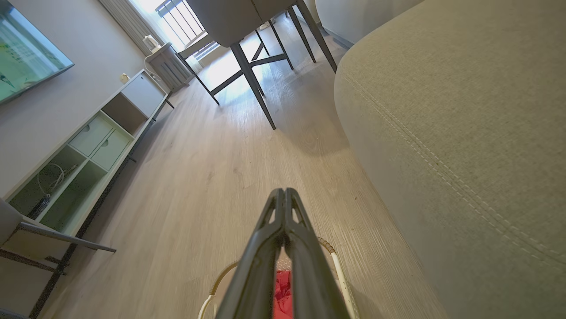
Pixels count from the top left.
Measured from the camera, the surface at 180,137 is 1.9 m away.
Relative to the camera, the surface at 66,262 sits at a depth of 1.4 m.
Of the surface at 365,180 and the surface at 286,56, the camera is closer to the surface at 365,180.
